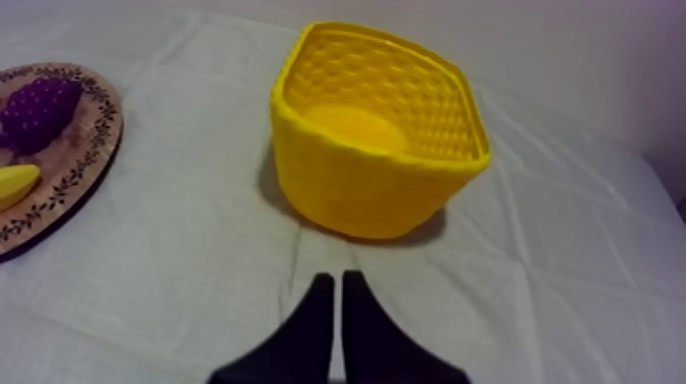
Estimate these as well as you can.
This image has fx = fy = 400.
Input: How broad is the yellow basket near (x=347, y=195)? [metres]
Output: 0.163 m
